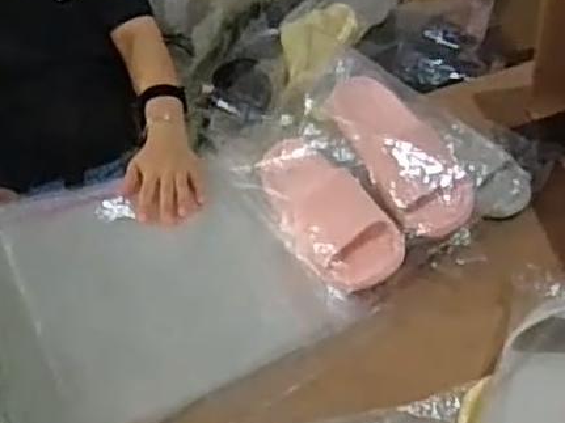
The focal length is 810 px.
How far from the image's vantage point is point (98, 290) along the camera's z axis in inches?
36.28

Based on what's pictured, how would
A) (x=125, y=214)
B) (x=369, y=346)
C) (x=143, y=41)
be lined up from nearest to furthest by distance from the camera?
(x=369, y=346) < (x=125, y=214) < (x=143, y=41)

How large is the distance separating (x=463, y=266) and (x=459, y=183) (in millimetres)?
94

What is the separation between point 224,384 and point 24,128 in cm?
63.4

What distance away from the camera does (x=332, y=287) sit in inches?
34.95

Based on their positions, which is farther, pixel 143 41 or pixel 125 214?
pixel 143 41

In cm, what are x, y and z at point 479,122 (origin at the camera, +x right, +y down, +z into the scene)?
(25.3, -11.4, 102.0)

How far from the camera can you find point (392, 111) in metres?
0.960

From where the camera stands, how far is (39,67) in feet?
4.152

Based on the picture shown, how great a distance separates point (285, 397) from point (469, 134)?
0.373m

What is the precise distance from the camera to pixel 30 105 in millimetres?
1278

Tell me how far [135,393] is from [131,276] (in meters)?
0.158

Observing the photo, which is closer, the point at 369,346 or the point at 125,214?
the point at 369,346

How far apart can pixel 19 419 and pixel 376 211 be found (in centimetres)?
41.1

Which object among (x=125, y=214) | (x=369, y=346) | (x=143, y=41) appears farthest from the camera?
(x=143, y=41)

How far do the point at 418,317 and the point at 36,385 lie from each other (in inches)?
15.19

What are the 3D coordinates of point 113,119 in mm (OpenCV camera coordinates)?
(-257, -142, 1308)

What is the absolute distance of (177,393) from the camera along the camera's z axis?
2.696ft

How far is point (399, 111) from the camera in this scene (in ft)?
3.148

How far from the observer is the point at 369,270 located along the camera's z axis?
2.898 feet

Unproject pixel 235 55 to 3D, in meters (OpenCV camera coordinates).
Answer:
(-0.075, -0.264, 1.404)

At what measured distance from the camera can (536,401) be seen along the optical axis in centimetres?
68.8
